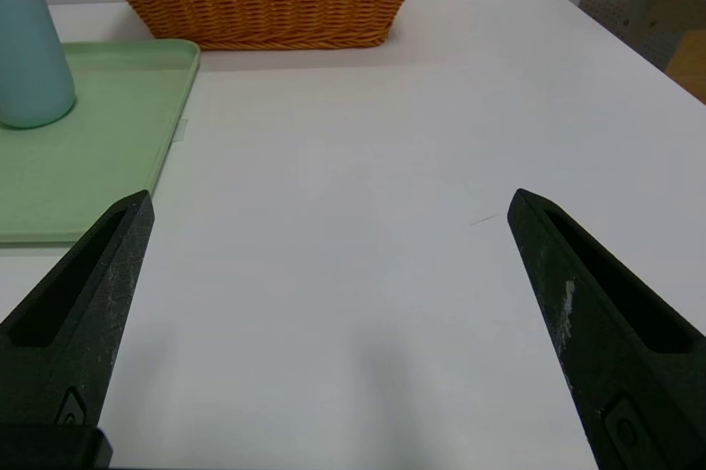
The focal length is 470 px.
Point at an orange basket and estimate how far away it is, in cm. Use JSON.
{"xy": [264, 2], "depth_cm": 40.8}
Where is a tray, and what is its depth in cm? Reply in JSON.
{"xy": [42, 180], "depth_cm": 31.1}
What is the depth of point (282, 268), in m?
0.249
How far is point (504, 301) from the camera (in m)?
0.229
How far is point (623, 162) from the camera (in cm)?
30.7
